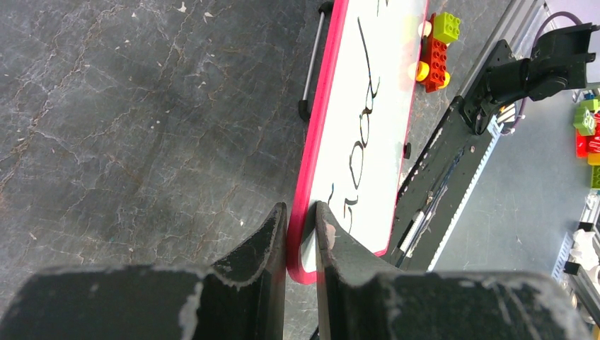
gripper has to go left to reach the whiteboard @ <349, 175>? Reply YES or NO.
NO
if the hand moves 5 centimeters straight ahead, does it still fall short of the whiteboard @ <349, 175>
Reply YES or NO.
NO
